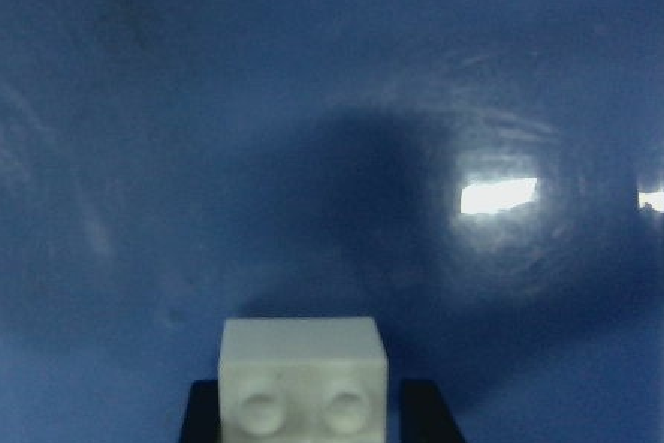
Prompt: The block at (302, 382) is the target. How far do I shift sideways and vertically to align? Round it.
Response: left: 1 cm / up: 2 cm

